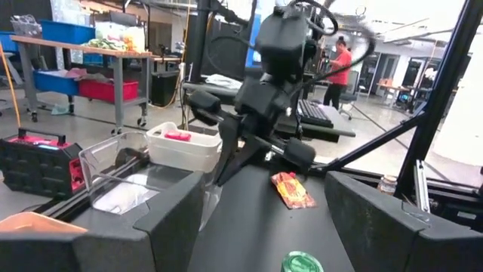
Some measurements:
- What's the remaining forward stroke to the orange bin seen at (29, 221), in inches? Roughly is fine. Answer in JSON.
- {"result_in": 7}
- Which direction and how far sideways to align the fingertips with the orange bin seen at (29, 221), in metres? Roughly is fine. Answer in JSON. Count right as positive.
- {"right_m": -0.32}
